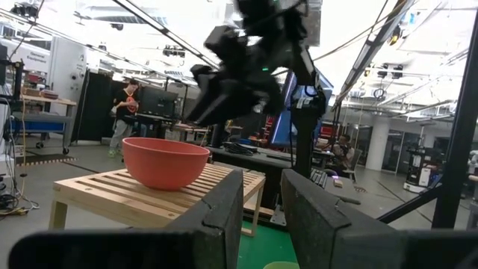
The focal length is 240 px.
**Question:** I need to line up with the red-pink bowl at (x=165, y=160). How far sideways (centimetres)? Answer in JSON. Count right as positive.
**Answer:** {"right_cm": -12.3}

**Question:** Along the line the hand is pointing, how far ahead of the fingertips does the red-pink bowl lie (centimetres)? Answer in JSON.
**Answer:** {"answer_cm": 22.9}

